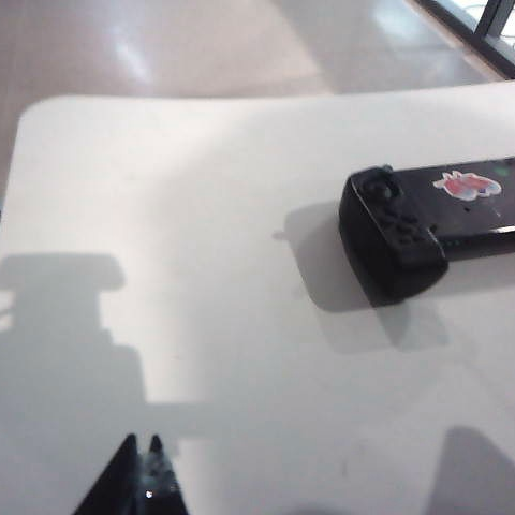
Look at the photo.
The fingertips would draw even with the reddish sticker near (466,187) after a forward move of 303 millimetres.
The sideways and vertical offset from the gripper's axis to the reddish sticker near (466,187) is 225 millimetres right and 58 millimetres down.
